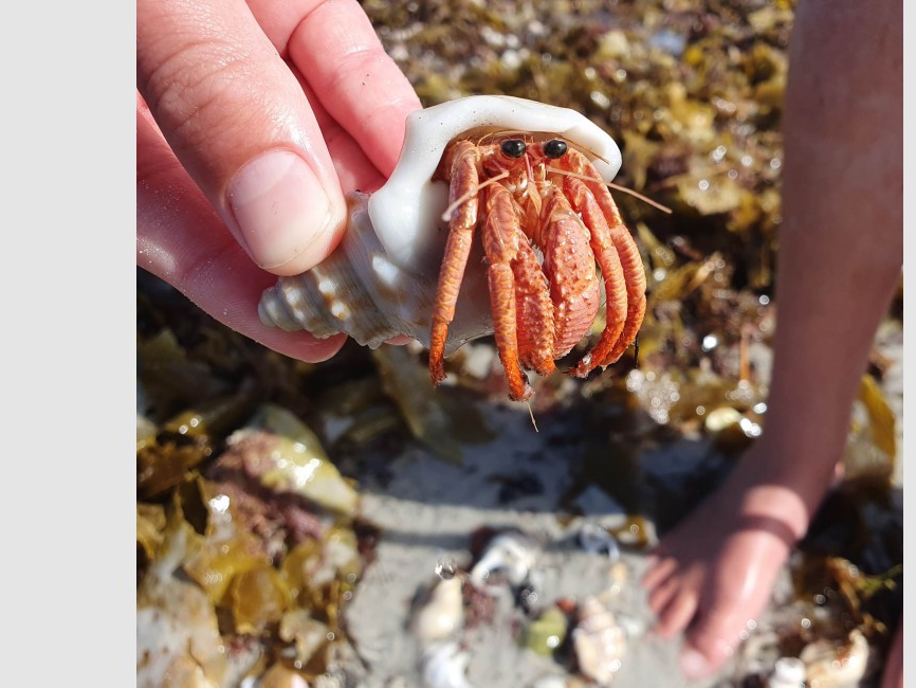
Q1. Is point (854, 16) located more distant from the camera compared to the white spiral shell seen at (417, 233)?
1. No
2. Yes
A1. 2. Yes

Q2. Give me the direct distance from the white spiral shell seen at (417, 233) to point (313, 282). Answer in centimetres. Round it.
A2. 2 cm

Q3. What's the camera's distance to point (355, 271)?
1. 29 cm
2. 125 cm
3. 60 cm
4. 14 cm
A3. 4. 14 cm

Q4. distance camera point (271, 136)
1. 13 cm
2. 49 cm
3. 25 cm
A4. 1. 13 cm

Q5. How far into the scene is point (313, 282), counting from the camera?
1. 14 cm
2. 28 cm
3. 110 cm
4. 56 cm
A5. 1. 14 cm

